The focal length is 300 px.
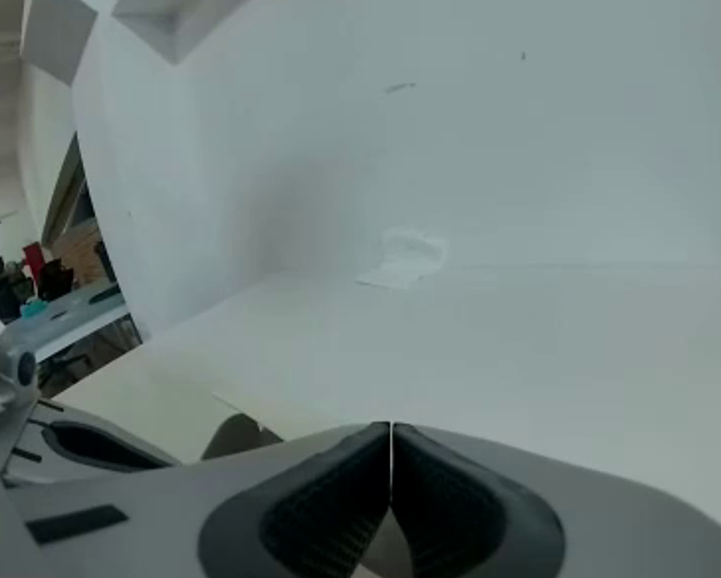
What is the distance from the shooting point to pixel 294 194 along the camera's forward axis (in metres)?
0.556

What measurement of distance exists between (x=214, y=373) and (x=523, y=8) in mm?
570

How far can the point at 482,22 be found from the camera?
10.98 inches

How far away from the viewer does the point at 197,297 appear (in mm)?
749

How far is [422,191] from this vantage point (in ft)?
1.377

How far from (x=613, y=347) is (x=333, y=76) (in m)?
0.516

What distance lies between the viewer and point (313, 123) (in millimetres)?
469

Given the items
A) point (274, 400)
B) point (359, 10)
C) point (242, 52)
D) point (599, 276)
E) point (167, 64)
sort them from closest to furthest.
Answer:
point (274, 400) < point (599, 276) < point (359, 10) < point (242, 52) < point (167, 64)

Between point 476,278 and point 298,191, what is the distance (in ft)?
1.188

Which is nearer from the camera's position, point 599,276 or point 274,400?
point 274,400

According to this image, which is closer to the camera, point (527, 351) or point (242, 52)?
point (527, 351)

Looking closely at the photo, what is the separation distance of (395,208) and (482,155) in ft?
0.514

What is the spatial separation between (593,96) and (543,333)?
29.3cm

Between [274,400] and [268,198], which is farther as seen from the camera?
[268,198]

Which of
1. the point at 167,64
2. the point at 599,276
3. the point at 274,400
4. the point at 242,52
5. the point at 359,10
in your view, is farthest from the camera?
the point at 167,64

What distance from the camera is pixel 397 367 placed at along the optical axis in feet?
0.868

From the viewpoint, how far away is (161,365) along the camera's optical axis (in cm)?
37.0

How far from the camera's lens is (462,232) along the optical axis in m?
0.414

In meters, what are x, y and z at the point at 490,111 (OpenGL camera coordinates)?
(0.163, 0.230, -0.326)

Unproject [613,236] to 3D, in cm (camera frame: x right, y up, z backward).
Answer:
(32.4, 6.6, -30.3)

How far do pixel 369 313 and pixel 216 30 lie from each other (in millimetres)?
677

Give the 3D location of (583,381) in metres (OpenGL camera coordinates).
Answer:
(0.162, -0.071, -0.180)

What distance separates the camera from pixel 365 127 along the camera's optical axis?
42.6 cm
